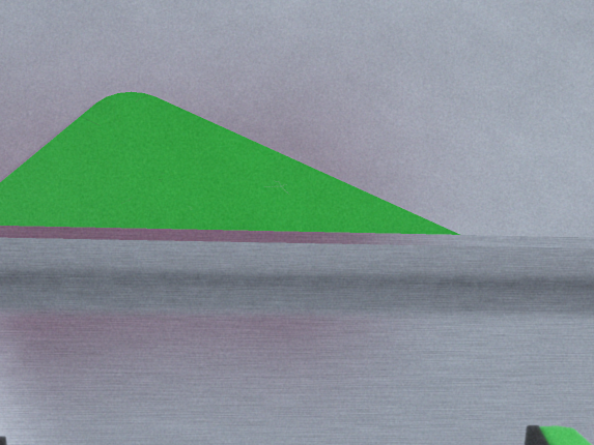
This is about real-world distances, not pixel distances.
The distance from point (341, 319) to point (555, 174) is 11.7 cm.
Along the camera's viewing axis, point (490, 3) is 36.6 cm out.
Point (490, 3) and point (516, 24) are 1.9 cm apart.
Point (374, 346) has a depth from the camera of 22.0 cm.
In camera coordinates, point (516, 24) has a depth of 35.6 cm.
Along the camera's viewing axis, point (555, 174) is 28.7 cm out.
